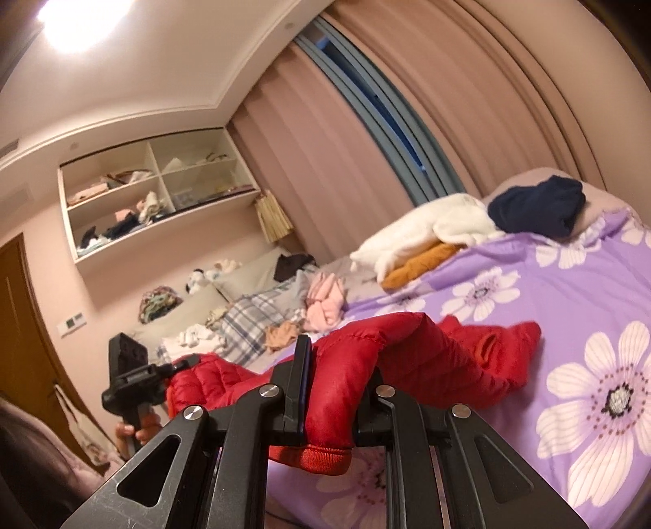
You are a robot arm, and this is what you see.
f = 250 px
Of the pair the surface at (210, 92) and the surface at (327, 458), the one farther out is the surface at (210, 92).
The estimated distance from the surface at (515, 384) to the surface at (195, 236) is 1775 mm.
Between the surface at (515, 384) and the surface at (280, 269), the one closer to the camera is the surface at (515, 384).
The surface at (504, 196) lies at roughly 540 mm from the camera.
